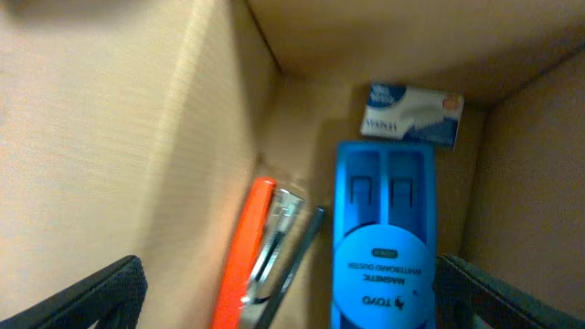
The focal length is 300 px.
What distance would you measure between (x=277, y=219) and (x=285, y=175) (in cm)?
3.1

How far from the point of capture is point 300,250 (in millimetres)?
180

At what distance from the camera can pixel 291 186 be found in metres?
0.20

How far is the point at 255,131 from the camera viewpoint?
18.8cm

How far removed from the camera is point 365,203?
16.8 centimetres

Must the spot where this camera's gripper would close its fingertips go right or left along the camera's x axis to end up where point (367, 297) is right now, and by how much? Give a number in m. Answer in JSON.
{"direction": "right", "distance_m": 0.039}

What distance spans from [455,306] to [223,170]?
0.390 ft

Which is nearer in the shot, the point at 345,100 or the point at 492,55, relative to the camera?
the point at 492,55

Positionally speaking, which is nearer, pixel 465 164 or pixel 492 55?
pixel 492 55

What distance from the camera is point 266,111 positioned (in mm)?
200

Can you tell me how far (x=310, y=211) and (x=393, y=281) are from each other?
2.53 inches

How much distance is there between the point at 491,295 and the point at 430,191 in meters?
0.09

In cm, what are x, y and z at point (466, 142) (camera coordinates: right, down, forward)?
(10.6, -1.4, 18.0)

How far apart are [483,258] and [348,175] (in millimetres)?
84

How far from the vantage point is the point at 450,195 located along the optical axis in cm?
17.9

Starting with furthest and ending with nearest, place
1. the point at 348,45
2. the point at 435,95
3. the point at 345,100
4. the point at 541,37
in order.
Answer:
1. the point at 345,100
2. the point at 435,95
3. the point at 348,45
4. the point at 541,37

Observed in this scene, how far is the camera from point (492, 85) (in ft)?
0.52

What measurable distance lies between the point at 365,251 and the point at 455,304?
7.3 centimetres

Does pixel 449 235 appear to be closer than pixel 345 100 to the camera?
Yes

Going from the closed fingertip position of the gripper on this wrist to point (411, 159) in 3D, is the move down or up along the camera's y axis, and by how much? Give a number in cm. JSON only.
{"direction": "up", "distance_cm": 3.7}

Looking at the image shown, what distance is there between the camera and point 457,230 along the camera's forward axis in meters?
0.18

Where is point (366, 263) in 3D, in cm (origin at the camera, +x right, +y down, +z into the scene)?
(3.8, 5.2, 15.5)

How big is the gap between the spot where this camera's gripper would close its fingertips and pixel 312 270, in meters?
0.10

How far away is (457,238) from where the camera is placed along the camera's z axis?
0.17 metres

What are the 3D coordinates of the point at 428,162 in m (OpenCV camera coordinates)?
(0.073, -0.002, 0.160)

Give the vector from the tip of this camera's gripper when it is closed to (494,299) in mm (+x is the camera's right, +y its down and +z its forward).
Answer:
(48, -2, -27)

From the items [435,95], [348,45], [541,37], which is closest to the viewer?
[541,37]
